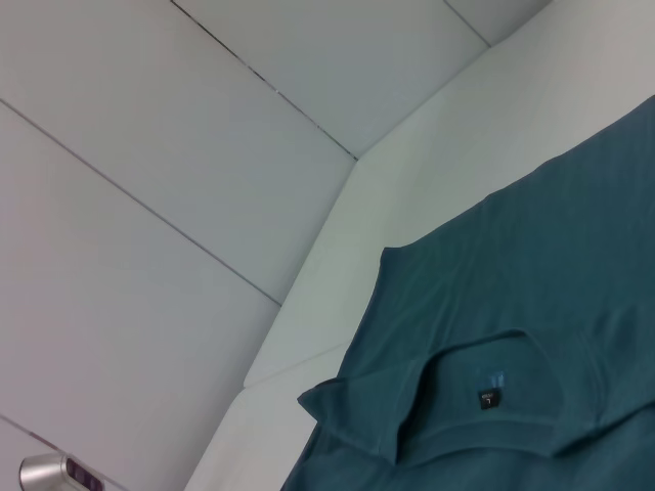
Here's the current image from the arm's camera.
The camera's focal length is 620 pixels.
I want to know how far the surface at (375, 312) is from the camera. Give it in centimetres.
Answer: 72.8 centimetres
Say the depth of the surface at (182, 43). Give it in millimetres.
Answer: 1184 millimetres
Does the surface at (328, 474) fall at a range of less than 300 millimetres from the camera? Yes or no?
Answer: no
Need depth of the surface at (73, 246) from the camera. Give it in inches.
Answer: 39.7 inches
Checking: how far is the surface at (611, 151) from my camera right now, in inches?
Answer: 21.5 inches
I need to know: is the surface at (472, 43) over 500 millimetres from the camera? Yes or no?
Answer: yes
